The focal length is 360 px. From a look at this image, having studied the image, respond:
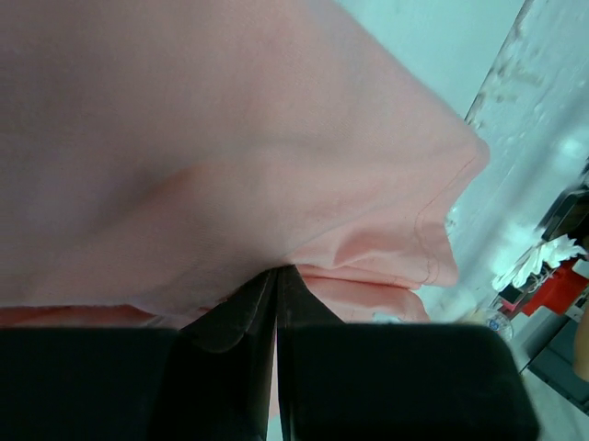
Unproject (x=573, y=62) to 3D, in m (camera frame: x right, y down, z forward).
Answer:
(0.194, -0.112, 0.244)

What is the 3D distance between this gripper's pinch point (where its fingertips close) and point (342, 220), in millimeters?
34

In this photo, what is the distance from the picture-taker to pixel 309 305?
9.4 cm

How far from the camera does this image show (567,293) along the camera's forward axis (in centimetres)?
84.2

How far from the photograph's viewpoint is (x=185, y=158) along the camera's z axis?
10.4cm

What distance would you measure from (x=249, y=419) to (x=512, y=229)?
0.443 m

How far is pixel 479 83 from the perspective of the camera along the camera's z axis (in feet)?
0.582

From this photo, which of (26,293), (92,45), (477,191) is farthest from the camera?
(477,191)

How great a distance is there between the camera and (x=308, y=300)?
9.7 cm

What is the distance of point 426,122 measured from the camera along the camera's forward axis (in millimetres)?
151

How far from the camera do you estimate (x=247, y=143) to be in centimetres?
11.1

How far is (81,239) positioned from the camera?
100 millimetres

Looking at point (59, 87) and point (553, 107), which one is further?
point (553, 107)

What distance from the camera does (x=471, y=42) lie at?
0.154 m

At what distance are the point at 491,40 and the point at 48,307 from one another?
0.205 metres

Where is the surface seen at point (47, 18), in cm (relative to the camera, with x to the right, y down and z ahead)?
(-4.6, -3.9, 6.7)

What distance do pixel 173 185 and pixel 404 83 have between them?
0.304ft

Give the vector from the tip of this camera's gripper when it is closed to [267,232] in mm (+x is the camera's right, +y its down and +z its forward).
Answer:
(-3, -14, -15)

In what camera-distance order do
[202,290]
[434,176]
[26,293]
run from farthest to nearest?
[434,176], [202,290], [26,293]

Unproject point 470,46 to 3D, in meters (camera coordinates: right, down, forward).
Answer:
(0.078, -0.078, 0.154)

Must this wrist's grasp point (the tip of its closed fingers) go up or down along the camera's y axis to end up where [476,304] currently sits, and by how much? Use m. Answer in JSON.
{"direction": "down", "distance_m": 0.107}

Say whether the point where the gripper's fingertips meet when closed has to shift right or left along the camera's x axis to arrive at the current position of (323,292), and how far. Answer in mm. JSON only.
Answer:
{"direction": "right", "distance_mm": 21}

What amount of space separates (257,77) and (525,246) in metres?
0.595

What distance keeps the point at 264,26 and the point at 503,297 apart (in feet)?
2.313

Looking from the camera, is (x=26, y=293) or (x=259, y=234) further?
(x=259, y=234)

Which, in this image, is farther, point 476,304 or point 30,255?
point 476,304

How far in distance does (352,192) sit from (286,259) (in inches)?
1.51
